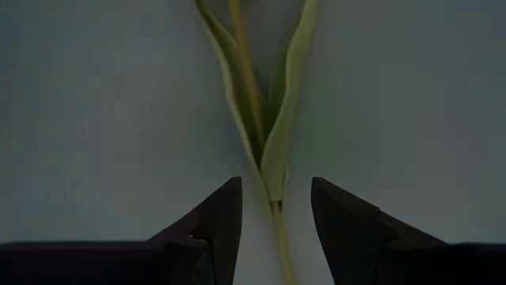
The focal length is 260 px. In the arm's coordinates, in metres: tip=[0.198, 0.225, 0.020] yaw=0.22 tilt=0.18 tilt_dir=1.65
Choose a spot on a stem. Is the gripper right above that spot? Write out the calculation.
Stem: pixel (279, 235)
Going straight down, the gripper lands at: (273, 175)
Gap right in the image ≈ 0.004 m
Gap up in the image ≈ -0.037 m
Image right, in the arm's axes = (cos(yaw), sin(yaw)) = (cos(0.22), sin(0.22)) = (0.976, 0.218)
Image up, in the arm's axes = (-sin(yaw), cos(yaw)) = (-0.218, 0.976)
Move = gap right × image right + gap up × image up = 0.004 × (0.976, 0.218) + (-0.037) × (-0.218, 0.976) = (0.012, -0.035) m
Target = tip + move = (0.198, 0.225) + (0.012, -0.035) = (0.210, 0.190) m
Length of the move = √(0.012² + (-0.035)²) = 0.037 m
Lined up (within 0.02 m)? 0.037 ≥ 0.02, so no
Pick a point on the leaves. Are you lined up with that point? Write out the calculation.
Leaves: pixel (269, 119)
Going straight down, the gripper lands at: (273, 175)
Gap right in the image ≈ -0.003 m
Gap up in the image ≈ 0.028 m
Image right, in the arm's axes = (cos(yaw), sin(yaw)) = (cos(0.22), sin(0.22)) = (0.976, 0.218)
Image up, in the arm's axes = (-sin(yaw), cos(yaw)) = (-0.218, 0.976)
Move = gap right × image right + gap up × image up = -0.003 × (0.976, 0.218) + 0.028 × (-0.218, 0.976) = (-0.009, 0.027) m
Target = tip + move = (0.198, 0.225) + (-0.009, 0.027) = (0.189, 0.252) m
Length of the move = √((-0.009)² + 0.027²) = 0.028 m
Lined up (within 0.02 m)? 0.028 ≥ 0.02, so no
